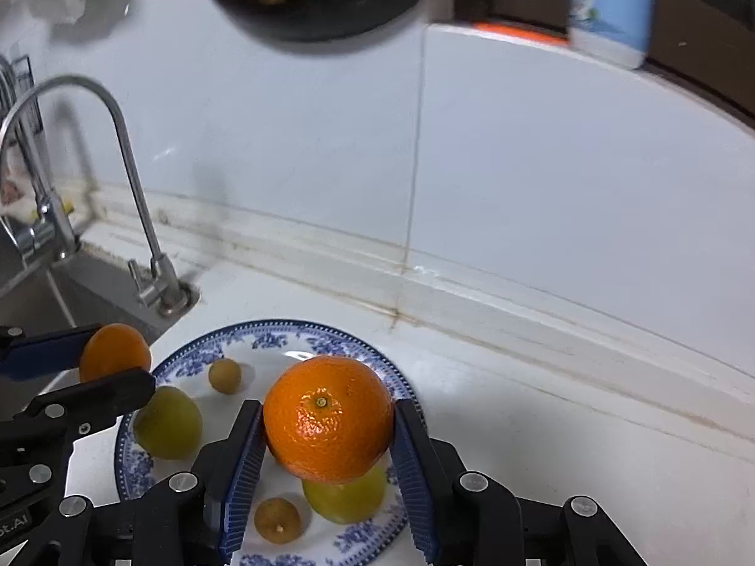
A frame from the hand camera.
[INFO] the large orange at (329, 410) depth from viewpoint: 0.102 m
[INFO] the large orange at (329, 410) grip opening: 0.038 m
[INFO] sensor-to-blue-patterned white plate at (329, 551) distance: 0.189 m
